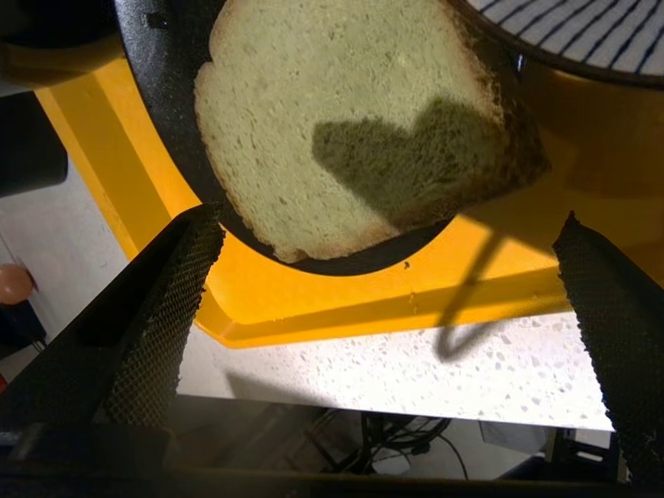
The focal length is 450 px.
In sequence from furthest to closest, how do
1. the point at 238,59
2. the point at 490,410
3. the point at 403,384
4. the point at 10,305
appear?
the point at 10,305 → the point at 403,384 → the point at 490,410 → the point at 238,59

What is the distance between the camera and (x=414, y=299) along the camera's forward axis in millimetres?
197

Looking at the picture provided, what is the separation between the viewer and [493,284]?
169 millimetres

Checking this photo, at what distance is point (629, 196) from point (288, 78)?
116 mm

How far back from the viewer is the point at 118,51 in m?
0.249

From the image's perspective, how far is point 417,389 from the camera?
0.755 ft

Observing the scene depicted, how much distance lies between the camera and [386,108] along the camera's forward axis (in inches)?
5.12

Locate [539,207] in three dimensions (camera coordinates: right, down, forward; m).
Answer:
(0.071, -0.014, 0.149)

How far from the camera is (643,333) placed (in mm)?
79

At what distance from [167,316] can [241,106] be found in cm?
11.7

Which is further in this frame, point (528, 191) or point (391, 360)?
point (391, 360)

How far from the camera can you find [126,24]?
225mm

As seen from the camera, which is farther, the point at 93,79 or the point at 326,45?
the point at 93,79

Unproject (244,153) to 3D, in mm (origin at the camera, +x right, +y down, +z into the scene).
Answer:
(-38, -42, 195)

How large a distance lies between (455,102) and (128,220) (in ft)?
0.866

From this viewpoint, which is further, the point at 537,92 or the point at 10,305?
the point at 10,305

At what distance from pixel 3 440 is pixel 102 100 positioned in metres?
0.303

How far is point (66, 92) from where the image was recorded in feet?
0.995

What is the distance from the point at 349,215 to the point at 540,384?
10.7 cm

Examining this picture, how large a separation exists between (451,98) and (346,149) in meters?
0.043

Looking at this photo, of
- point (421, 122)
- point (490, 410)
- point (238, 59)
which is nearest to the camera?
point (421, 122)

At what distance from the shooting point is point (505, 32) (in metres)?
0.077

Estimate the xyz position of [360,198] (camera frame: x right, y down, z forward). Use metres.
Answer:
(0.010, -0.018, 0.153)
